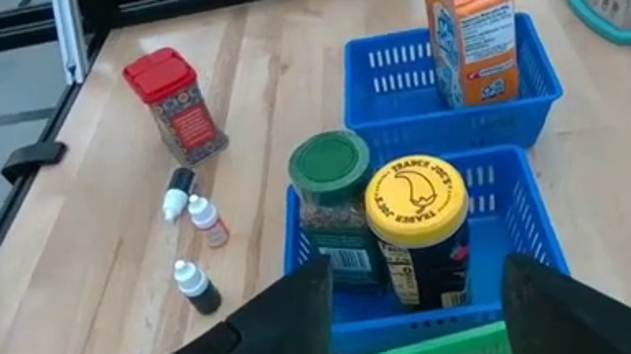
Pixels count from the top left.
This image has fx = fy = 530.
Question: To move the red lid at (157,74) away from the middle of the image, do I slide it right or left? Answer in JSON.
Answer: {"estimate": "left"}

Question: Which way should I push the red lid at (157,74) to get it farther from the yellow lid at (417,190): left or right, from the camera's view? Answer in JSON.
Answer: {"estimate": "left"}

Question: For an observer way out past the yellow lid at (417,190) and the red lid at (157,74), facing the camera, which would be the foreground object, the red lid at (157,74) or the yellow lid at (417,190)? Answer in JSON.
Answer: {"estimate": "the red lid"}

